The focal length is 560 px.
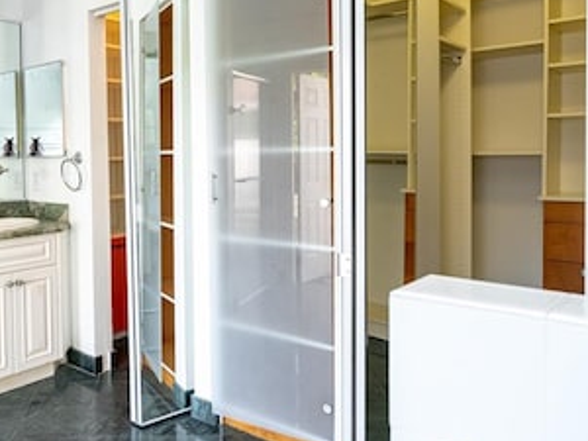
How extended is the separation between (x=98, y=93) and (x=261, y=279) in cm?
153

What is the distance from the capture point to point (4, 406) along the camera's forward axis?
2762 mm

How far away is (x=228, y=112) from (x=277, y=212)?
0.50 m

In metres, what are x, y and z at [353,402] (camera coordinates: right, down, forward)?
(0.17, 0.58, 1.97)

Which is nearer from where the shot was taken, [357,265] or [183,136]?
[357,265]

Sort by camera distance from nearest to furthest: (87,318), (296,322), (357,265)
(357,265), (296,322), (87,318)

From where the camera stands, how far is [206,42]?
2461 mm

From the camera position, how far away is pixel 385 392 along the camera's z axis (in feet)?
7.30

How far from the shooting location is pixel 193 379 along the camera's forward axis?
2.81 metres

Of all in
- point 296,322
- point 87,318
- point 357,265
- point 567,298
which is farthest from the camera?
point 87,318

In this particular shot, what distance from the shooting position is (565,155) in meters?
3.80

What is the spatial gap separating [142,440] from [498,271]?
2623 millimetres

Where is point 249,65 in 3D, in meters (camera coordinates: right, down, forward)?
(-0.20, -0.67, 2.35)

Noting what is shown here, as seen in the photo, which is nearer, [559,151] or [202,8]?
[202,8]

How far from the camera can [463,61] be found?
3.85 meters

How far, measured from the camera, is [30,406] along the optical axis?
2.79 m

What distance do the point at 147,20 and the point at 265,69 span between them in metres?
0.69

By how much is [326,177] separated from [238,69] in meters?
0.62

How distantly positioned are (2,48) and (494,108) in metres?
3.26

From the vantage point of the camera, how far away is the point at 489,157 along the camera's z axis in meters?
4.04

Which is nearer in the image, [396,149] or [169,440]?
[169,440]

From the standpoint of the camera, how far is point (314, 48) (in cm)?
219

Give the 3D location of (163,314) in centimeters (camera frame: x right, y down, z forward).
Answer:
(-68, 48, 284)
